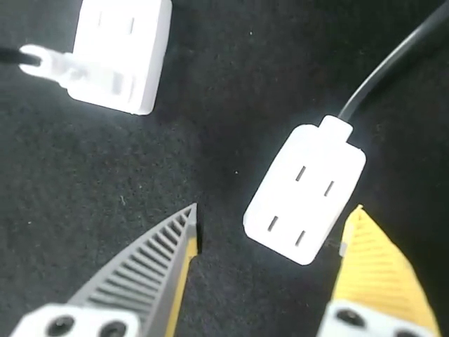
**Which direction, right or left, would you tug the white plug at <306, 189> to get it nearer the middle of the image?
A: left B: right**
A

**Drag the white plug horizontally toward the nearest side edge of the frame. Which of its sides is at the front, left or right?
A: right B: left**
A

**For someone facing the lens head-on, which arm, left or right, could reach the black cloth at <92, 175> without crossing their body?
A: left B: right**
B

